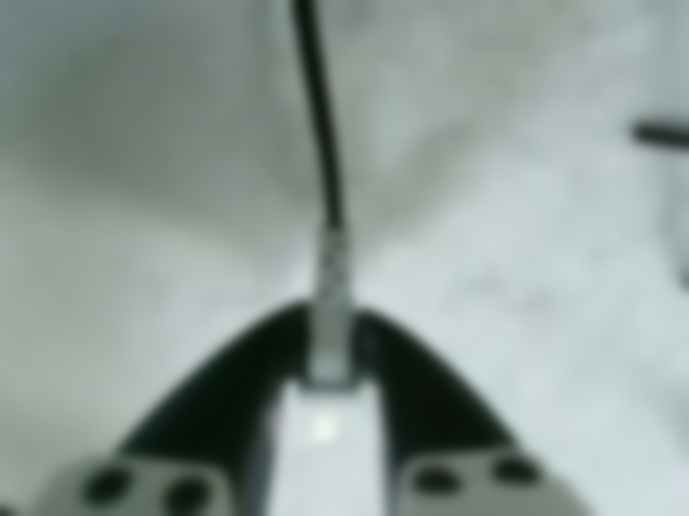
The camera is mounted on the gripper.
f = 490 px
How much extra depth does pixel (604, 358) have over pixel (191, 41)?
3.9 centimetres
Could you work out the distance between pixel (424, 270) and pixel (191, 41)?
8.6 centimetres
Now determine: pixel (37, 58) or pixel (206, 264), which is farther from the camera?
pixel (206, 264)
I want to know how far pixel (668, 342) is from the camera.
15.1 centimetres
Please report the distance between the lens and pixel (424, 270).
14.3 centimetres
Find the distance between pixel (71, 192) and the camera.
13.7 centimetres
